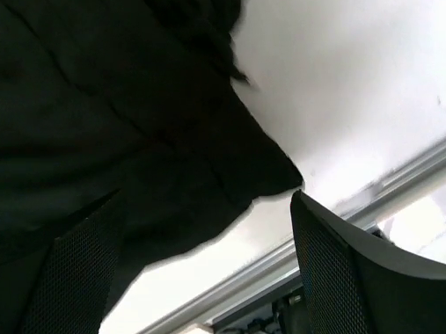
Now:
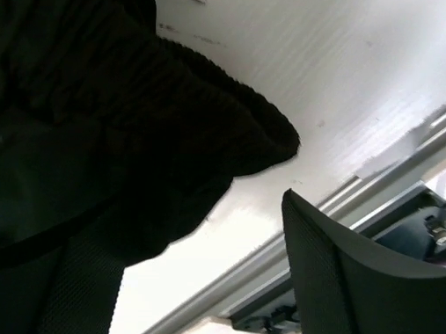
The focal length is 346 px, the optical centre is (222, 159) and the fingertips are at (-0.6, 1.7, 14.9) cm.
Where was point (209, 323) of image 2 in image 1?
[195, 329]
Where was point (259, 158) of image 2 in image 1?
[276, 182]
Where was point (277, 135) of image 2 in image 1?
[290, 164]
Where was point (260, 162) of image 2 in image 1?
[277, 186]
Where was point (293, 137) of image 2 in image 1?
[298, 172]
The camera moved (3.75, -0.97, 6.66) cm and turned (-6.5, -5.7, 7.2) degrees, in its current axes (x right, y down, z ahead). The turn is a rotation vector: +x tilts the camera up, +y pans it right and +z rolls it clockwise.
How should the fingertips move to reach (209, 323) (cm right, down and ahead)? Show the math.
In image 1: (195, 329)
Lens distortion: small
Corrected for the turn = (195, 329) rotated by (6.5, 5.7, -7.2) degrees = (248, 283)
Disparity in y = 283 − 323 = -40 px
Pixels from centre = 283 − 159 = 124 px
Depth = (focal length × move down − pixels from centre × move ahead) ÷ disparity = (346 × (-0.97) − 124 × 6.66) ÷ (-40) = (-335.62 − 825.84) ÷ (-40) = -1161.46 ÷ (-40) = 29.0 cm
Right of the camera ≈ -1.1 cm
Down from the camera ≈ 13.9 cm
From the fingertips = (right, down, depth) − fingertips = (-1.1, 13.9, 29.0) − (-0.6, 1.7, 14.9) = (-0.5, 12.2, 14.1) cm
Is that point where the fingertips would close? no
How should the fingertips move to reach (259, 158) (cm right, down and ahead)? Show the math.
In image 1: (276, 182)
Lens distortion: small
Corrected for the turn = (276, 182) rotated by (6.5, 5.7, -7.2) degrees = (312, 134)
Disparity in x = 312 − 259 = 53 px
Pixels from centre = 312 − 222 = 90 px
Depth = (focal length × move right − pixels from centre × move ahead) ÷ disparity = (346 × 3.75 − 90 × 6.66) ÷ 53 = (1297.5 − 599.4) ÷ 53 = 698.1 ÷ 53 = 13.2 cm
Right of the camera = (x − centre x) × depth ÷ focal length = (259 − 222) × 13.2 ÷ 346 = 1.4 cm
Down from the camera = (y − centre y) × depth ÷ focal length = (158 − 159) × 13.2 ÷ 346 = 0.0 cm
From the fingertips = (right, down, depth) − fingertips = (1.4, 0.0, 13.2) − (-0.6, 1.7, 14.9) = (2.0, -1.7, -1.7) cm
Is that point where the fingertips would close? no
